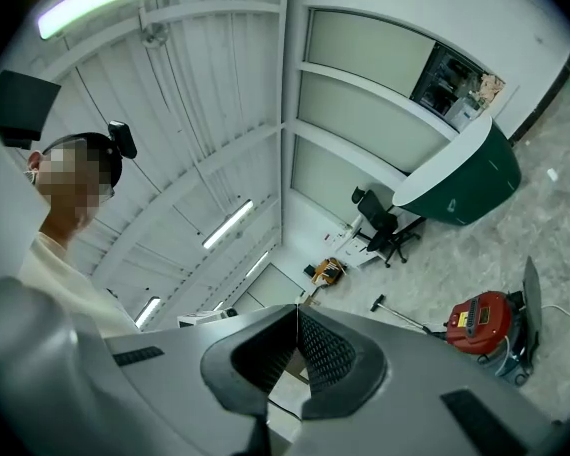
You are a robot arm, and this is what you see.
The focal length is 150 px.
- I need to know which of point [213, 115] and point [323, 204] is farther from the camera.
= point [323, 204]
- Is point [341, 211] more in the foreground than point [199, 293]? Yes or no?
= yes
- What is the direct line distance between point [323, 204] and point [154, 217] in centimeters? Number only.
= 318
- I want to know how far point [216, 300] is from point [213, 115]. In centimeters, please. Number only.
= 480
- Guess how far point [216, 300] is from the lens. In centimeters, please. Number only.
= 435
